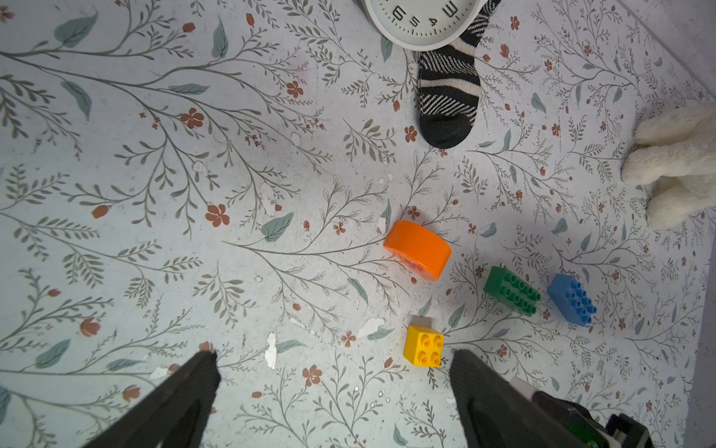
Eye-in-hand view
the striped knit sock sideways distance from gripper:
118 mm to the right.
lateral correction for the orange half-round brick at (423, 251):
Right.
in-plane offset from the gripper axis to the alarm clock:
75 mm to the right / 136 mm up.
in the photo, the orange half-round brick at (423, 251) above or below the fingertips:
Above.
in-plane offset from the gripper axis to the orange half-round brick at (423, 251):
77 mm to the right / 39 mm down.
